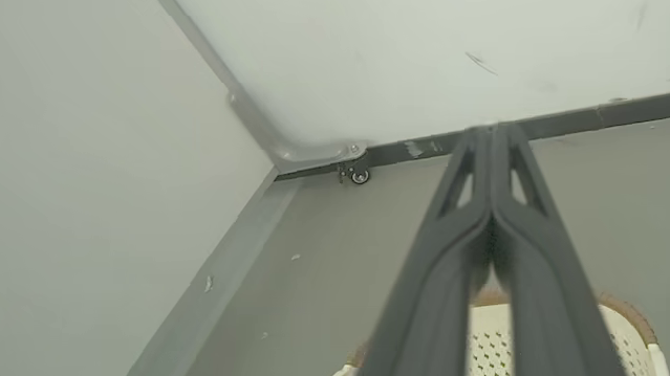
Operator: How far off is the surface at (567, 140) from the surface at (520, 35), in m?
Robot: 0.216 metres
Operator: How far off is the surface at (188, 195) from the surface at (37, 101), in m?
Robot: 0.277 metres
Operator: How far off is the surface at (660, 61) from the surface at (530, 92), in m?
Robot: 0.221 metres
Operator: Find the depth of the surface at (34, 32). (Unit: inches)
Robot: 34.5 inches
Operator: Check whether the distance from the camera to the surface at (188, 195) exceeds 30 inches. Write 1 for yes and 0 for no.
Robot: 1
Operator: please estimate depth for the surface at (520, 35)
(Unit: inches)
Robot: 31.0 inches
